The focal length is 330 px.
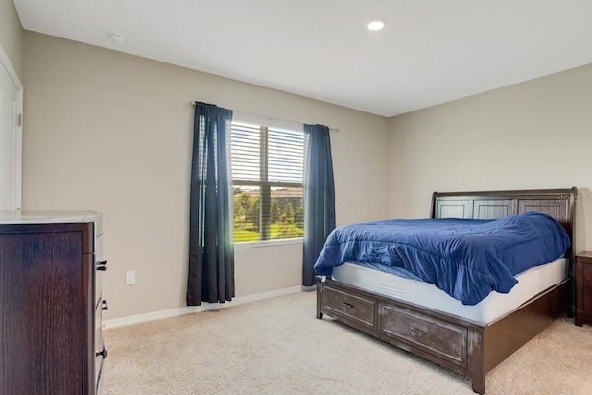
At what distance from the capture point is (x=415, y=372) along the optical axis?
2.12 metres

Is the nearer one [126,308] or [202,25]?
[202,25]

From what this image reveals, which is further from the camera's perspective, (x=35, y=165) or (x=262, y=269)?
(x=262, y=269)

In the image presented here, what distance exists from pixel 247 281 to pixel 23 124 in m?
2.41

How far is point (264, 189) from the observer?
3.85 meters

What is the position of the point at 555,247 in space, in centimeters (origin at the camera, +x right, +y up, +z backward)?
(219, -42, -281)

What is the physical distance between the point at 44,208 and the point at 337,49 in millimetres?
2722

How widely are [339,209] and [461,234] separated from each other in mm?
2352

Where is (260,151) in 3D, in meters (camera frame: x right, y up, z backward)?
(-0.41, 0.53, -3.81)

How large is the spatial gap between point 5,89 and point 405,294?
2.96 m

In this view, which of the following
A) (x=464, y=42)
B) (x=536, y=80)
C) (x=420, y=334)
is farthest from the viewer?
(x=536, y=80)

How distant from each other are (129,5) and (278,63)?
1322 millimetres

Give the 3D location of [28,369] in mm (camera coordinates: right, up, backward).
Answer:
(-633, -406, -789)

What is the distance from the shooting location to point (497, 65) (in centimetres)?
316

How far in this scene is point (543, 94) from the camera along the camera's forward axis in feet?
11.3

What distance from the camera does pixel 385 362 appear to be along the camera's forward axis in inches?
88.2

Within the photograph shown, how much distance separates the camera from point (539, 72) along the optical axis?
333 cm

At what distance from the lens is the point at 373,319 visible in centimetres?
253

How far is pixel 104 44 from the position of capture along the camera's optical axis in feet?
9.22

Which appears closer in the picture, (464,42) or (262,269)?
(464,42)

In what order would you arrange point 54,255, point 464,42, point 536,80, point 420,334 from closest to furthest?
point 54,255 < point 420,334 < point 464,42 < point 536,80

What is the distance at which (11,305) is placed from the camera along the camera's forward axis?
30.6 inches

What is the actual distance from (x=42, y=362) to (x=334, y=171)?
12.6 ft
